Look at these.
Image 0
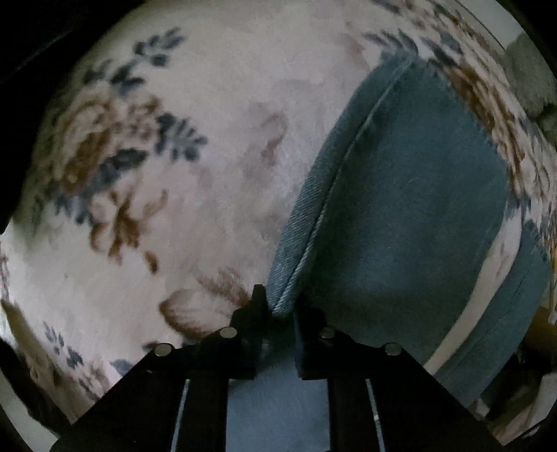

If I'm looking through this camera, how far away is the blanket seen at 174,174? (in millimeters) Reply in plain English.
The depth is 112 mm.

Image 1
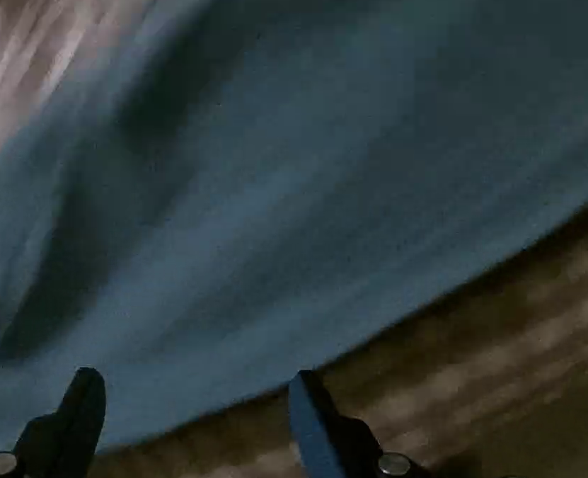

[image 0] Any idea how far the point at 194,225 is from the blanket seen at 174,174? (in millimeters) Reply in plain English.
Close to 34 mm.

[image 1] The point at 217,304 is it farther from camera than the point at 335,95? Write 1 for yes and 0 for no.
1

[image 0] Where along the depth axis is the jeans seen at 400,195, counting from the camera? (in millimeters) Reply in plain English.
Its depth is about 100 mm.

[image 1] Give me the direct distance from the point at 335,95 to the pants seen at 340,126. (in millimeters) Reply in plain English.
Around 9 mm.

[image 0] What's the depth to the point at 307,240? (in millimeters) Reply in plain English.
It's 95 mm away.

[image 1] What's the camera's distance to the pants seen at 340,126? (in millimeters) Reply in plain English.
That's 124 mm.

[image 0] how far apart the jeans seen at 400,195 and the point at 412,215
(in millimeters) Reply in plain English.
Around 14 mm, point to point.

